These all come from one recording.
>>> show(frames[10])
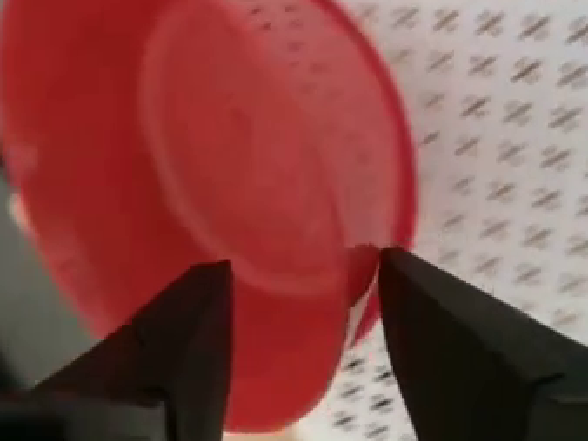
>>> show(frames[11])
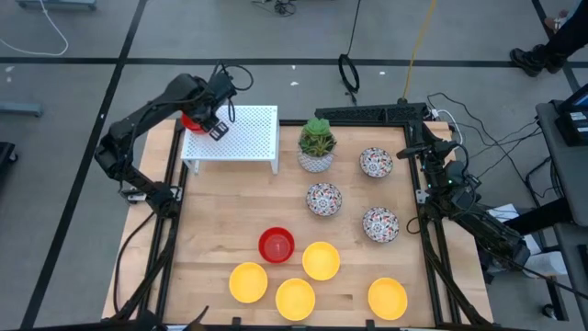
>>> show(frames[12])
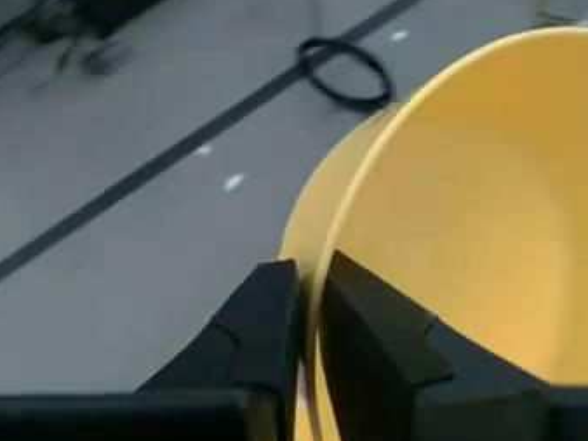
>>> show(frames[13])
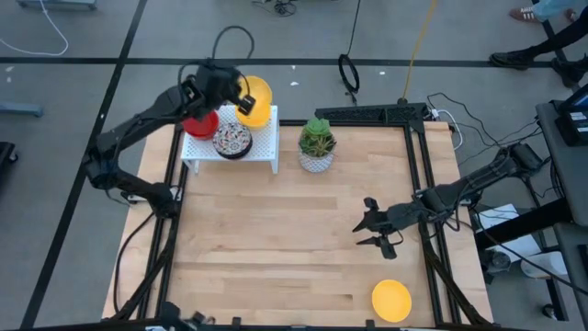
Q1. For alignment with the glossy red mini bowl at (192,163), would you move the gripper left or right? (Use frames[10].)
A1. left

